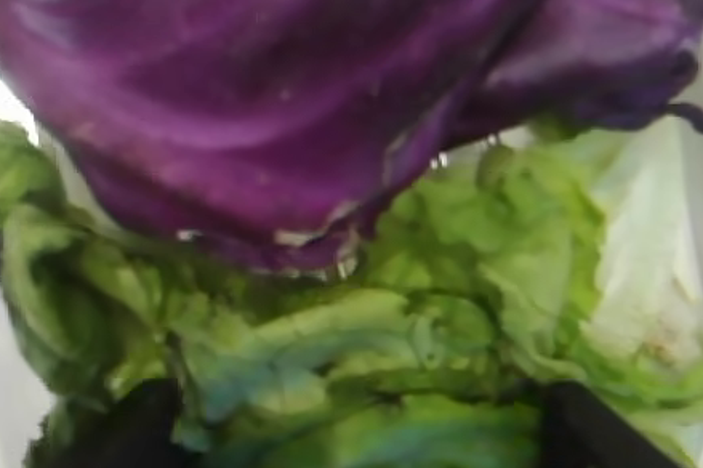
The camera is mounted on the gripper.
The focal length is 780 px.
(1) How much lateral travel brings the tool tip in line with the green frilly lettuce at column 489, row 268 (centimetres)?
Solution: Right by 1.8 centimetres
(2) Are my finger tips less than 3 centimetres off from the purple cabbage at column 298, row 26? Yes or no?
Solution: No
